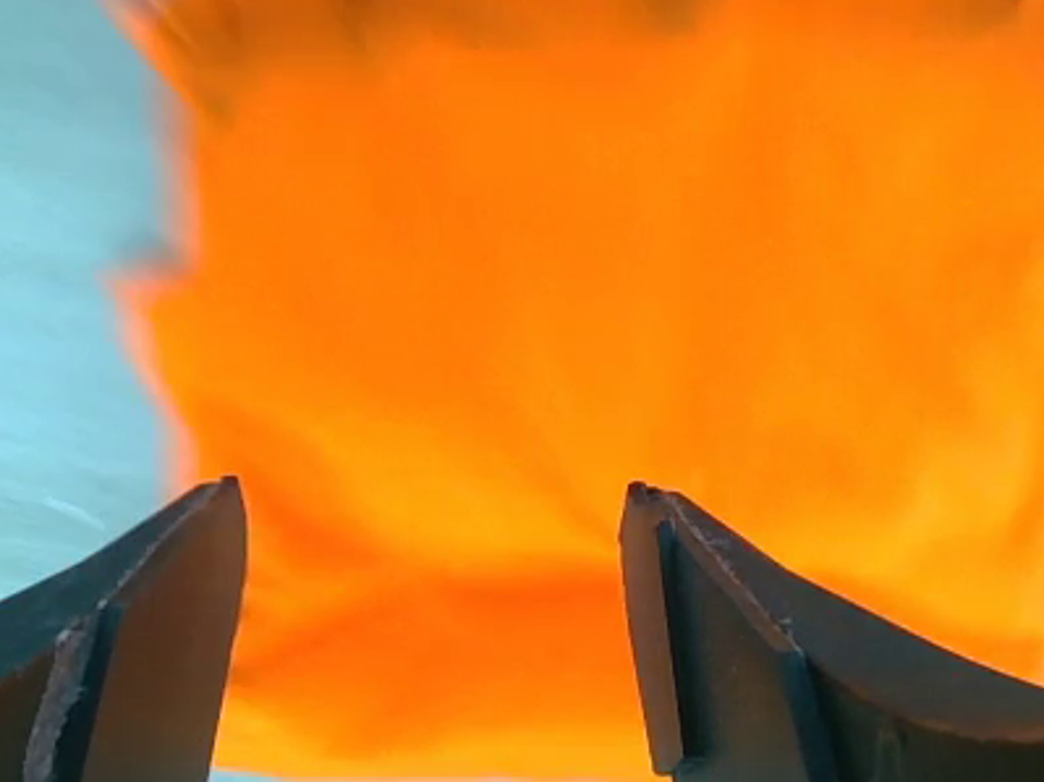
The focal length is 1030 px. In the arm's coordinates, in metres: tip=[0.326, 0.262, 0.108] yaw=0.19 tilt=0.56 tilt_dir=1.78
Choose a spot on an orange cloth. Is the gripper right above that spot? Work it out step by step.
Orange cloth: pixel (773, 215)
Where the gripper would land: (444, 352)
Gap right in the picture ≈ 0.070 m
Gap up in the picture ≈ 0.030 m
Picture right, in the arm's axes = (cos(yaw), sin(yaw)) = (cos(0.19), sin(0.19)) = (0.982, 0.189)
Picture up, in the arm's axes = (-sin(yaw), cos(yaw)) = (-0.189, 0.982)
Move = gap right * picture right + gap up * picture up = 0.070 * (0.982, 0.189) + 0.030 * (-0.189, 0.982) = (0.063, 0.043) m
Target = tip + move = (0.326, 0.262) + (0.063, 0.043) = (0.389, 0.305) m
Length of the move = sqrt(0.063^2 + 0.043^2) = 0.076 m
Lined up (within 0.02 m)? 0.076 >= 0.02, so no
